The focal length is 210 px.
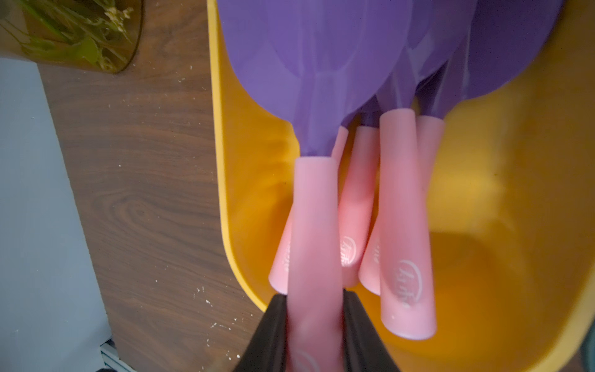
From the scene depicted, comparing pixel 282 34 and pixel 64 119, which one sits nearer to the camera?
pixel 282 34

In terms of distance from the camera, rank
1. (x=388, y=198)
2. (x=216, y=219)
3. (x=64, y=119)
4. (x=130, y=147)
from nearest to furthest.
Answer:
(x=388, y=198), (x=216, y=219), (x=130, y=147), (x=64, y=119)

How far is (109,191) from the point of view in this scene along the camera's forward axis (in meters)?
0.312

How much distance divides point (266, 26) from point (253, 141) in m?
0.067

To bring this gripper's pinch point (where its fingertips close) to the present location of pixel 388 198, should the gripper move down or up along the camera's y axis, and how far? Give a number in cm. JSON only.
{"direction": "up", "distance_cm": 4.5}

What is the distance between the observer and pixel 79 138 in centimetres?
32.1

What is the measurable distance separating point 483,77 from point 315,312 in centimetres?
12.8

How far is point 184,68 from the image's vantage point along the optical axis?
0.700 feet

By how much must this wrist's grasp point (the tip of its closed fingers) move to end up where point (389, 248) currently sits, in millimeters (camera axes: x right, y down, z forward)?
(38, -22, 12)

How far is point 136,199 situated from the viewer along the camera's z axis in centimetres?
28.7

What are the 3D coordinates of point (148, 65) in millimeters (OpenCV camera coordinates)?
(-175, -127, 233)

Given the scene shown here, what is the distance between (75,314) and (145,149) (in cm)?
40.6

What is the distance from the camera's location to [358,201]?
13.4 cm

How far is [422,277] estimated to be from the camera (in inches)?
3.93

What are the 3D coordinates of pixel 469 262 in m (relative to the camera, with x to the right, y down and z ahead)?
(0.104, 0.045, 0.133)

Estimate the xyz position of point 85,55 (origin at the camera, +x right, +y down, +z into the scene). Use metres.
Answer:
(-0.225, -0.125, 0.213)

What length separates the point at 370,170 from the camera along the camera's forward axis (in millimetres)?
132

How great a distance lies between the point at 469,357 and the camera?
0.100 metres

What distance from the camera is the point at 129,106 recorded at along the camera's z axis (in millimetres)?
260

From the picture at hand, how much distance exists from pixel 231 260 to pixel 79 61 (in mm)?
261

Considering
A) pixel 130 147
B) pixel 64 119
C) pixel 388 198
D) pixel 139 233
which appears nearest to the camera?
pixel 388 198

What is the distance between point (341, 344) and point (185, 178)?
234mm

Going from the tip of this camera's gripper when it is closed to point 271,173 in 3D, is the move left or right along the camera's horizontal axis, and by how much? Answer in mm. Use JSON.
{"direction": "left", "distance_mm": 29}

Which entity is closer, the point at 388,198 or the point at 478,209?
the point at 388,198

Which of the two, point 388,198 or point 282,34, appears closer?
point 282,34

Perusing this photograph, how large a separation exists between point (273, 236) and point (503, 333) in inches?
5.24

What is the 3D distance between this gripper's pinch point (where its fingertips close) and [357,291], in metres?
0.057
